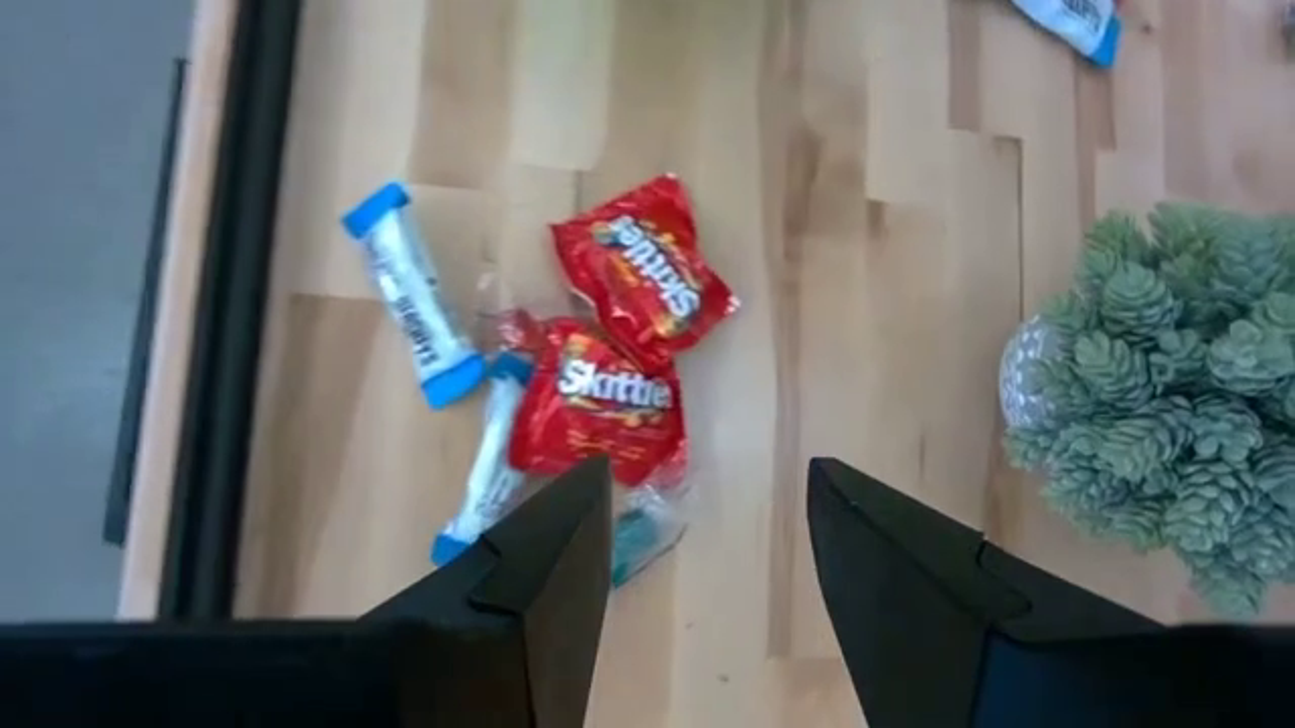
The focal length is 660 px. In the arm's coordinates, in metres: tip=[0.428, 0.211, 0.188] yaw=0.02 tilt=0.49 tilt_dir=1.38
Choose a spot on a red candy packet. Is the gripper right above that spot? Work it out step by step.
Red candy packet: at (636, 269)
Spot straight below the gripper: (633, 469)
Gap right in the image ≈ 0.000 m
Gap up in the image ≈ 0.086 m
Image right, in the arm's axes = (cos(yaw), sin(yaw)) = (cos(0.02), sin(0.02)) = (1.000, 0.020)
Image up, in the arm's axes = (-sin(yaw), cos(yaw)) = (-0.020, 1.000)
Move = gap right · image right + gap up · image up = 0.000 · (1.000, 0.020) + 0.086 · (-0.020, 1.000) = (-0.002, 0.086) m
Goal = tip + move = (0.428, 0.211) + (-0.002, 0.086) = (0.426, 0.297) m
Distance to move = √((-0.002)² + 0.086²) = 0.086 m
Lined up (within 0.02 m)? 0.086 ≥ 0.02, so no
